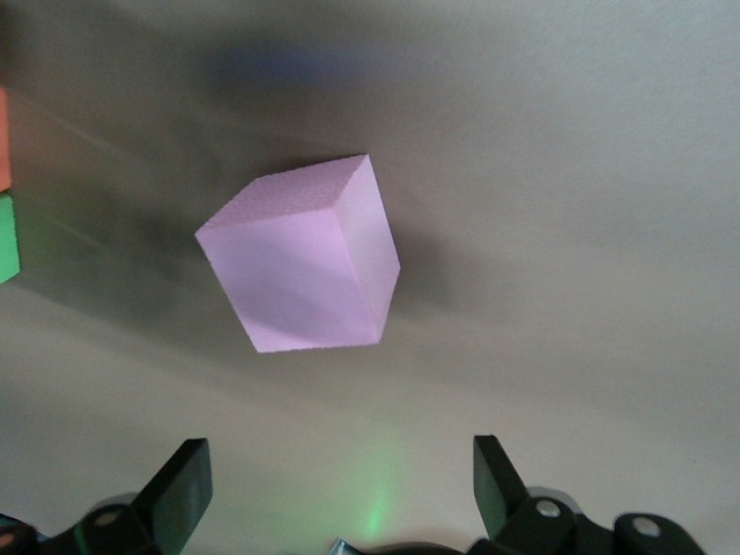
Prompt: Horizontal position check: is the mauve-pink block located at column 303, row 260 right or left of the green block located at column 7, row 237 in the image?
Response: right

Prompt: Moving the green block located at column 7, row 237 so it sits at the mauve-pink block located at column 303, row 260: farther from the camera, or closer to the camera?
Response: closer

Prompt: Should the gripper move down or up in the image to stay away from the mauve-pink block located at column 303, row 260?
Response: down

